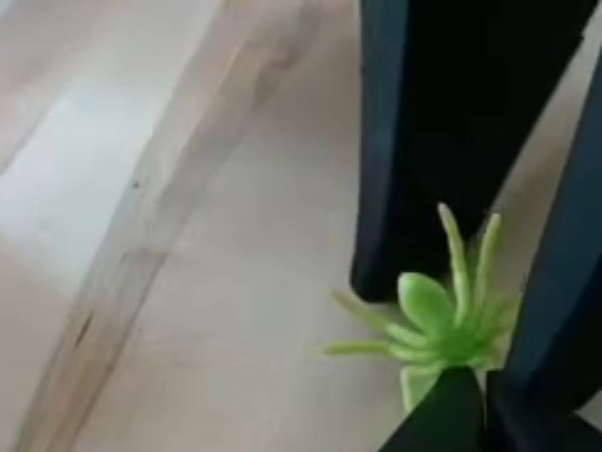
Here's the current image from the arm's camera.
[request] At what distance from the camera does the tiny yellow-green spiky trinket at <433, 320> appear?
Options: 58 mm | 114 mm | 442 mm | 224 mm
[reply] 114 mm
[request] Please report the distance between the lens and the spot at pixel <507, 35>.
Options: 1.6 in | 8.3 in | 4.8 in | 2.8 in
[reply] 4.8 in
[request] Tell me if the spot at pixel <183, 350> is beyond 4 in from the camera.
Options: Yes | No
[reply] Yes
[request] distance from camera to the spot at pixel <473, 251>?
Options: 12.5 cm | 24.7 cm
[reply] 12.5 cm
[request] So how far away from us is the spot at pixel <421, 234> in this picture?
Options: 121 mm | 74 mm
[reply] 121 mm
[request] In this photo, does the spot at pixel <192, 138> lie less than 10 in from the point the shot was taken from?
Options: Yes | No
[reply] Yes
